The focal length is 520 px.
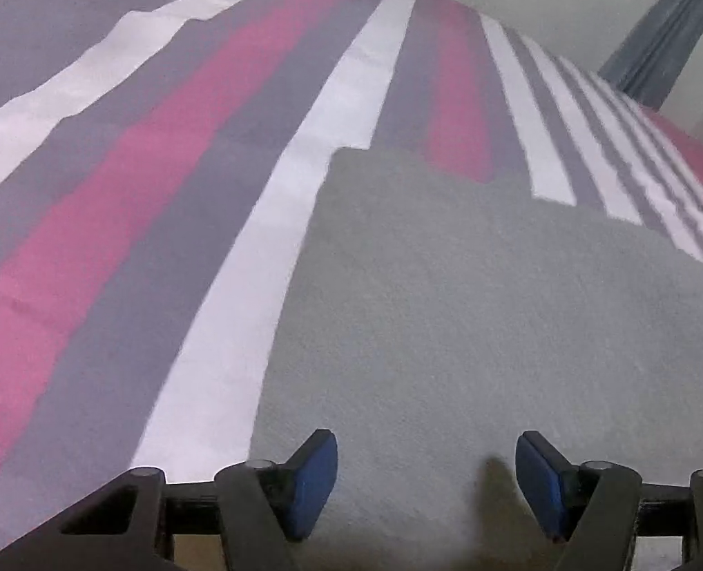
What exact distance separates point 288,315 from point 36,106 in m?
0.243

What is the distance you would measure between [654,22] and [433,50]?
1336 millimetres

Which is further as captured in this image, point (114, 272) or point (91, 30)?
point (91, 30)

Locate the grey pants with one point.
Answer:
(498, 311)

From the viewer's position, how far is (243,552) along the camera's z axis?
0.069 meters

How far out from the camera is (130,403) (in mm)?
178

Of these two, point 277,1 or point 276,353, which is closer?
point 276,353

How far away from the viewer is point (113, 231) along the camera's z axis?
0.765 feet

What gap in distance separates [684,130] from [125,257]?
6.806ft

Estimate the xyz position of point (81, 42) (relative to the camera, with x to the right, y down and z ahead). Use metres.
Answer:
(-0.242, -0.212, 0.370)

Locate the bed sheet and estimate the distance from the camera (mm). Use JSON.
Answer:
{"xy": [152, 186], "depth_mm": 266}

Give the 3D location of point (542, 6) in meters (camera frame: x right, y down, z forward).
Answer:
(0.624, -0.965, 1.481)

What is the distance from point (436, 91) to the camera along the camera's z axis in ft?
1.726

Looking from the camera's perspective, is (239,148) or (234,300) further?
(239,148)

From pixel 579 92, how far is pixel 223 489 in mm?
953

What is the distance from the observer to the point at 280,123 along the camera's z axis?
0.366 meters

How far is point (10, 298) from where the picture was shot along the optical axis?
0.187 meters

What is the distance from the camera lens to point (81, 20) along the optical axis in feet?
1.311

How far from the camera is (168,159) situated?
0.945ft
